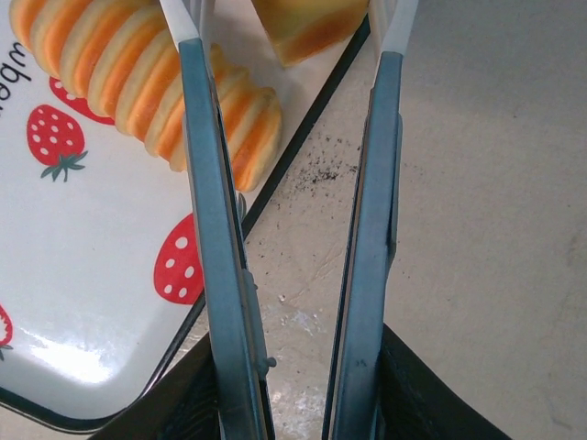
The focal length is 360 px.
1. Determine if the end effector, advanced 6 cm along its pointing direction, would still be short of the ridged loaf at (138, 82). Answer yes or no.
yes
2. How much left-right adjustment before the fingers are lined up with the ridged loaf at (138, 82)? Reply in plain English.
Measured left/right from the fingertips, the ridged loaf at (138, 82) sits 7.8 cm left.
